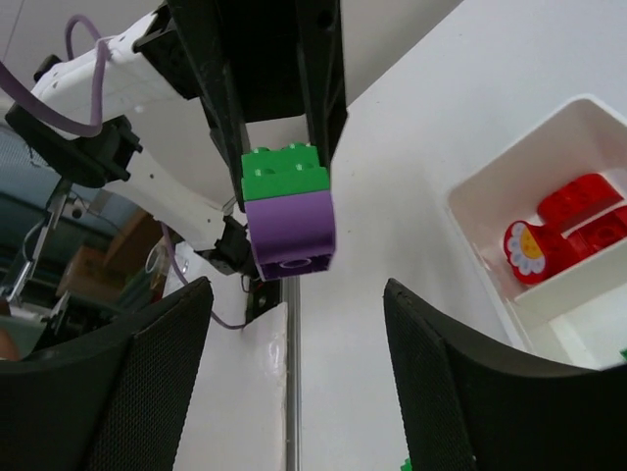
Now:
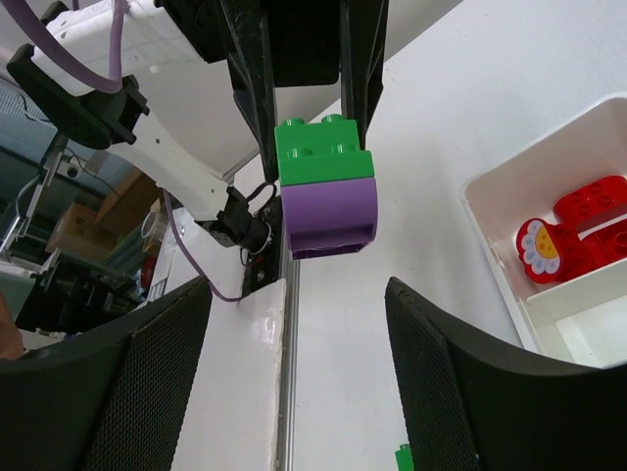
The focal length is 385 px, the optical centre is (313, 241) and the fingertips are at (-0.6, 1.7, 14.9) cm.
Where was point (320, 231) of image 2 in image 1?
[285, 244]
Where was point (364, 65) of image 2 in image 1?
[321, 97]
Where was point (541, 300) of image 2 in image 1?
[529, 300]
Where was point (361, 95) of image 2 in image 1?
[320, 124]
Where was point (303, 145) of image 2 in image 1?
[266, 166]
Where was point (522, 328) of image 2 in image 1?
[511, 330]
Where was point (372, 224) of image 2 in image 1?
[332, 233]
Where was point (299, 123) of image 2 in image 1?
[264, 150]
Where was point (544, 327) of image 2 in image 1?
[537, 327]
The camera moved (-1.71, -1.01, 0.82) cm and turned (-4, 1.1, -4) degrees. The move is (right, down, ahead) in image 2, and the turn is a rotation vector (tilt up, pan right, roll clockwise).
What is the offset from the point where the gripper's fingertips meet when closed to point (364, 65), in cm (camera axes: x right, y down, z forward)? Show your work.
Same point in image 1: (321, 97)
Lens distortion: small
With the camera's turn undone = (321, 97) rotated by (4, -1.1, 4) degrees = (325, 66)
Shift in x = 325 - 364 = -39 px
Pixels from centre = 325 - 313 = 12 px
Depth = (focal length · move right - pixels from centre · move ahead) / shift = (385 · (-1.71) - 12 · 0.82) / (-39) = (-658.35 - 9.84) / (-39) = -668.19 / (-39) = 17.1 cm
Right of the camera = (x - centre x) · depth / focal length = (364 - 313) · 17.1 / 385 = 2.3 cm
Down from the camera = (y - centre y) · depth / focal length = (65 - 241) · 17.1 / 385 = -7.8 cm
Offset = (right, down, depth) - fingertips = (2.3, -7.8, 17.1) - (-0.6, 1.7, 14.9) = (2.9, -9.5, 2.2) cm
Is that point where the fingertips would close? no
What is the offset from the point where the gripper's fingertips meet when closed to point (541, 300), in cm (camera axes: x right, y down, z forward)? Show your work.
Same point in image 1: (529, 300)
Lens distortion: small
With the camera's turn undone = (529, 300) rotated by (4, -1.1, 4) degrees = (514, 287)
Shift in x = 514 - 541 = -27 px
Pixels from centre = 514 - 313 = 201 px
Depth = (focal length · move right - pixels from centre · move ahead) / shift = (385 · (-1.71) - 201 · 0.82) / (-27) = (-658.35 - 164.82) / (-27) = -823.17 / (-27) = 30.5 cm
Right of the camera ≈ 18.2 cm
Down from the camera ≈ 4.8 cm
Offset = (right, down, depth) - fingertips = (18.2, 4.8, 30.5) - (-0.6, 1.7, 14.9) = (18.8, 3.1, 15.6) cm
Is that point where the fingertips would close? no
